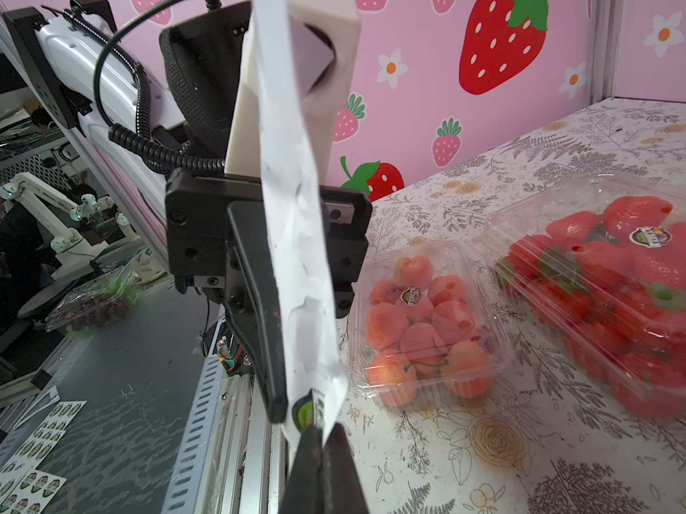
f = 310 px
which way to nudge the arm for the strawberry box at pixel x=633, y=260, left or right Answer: Right, as far as I can tell.
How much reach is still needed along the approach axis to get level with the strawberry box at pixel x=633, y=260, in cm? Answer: Around 15.8 cm to go.
